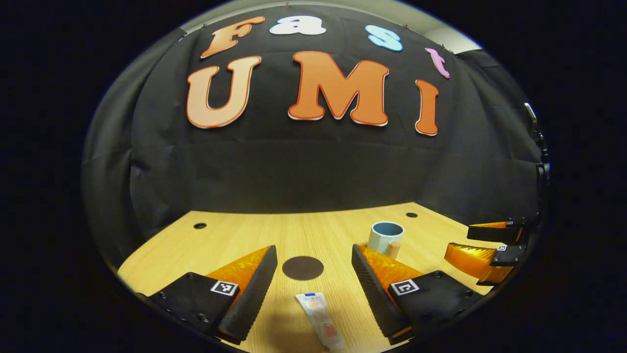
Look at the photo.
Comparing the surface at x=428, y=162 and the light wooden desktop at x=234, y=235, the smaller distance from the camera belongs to the light wooden desktop at x=234, y=235.
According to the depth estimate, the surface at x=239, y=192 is 0.50 metres from the camera.
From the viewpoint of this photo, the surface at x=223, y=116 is 0.39 metres away.
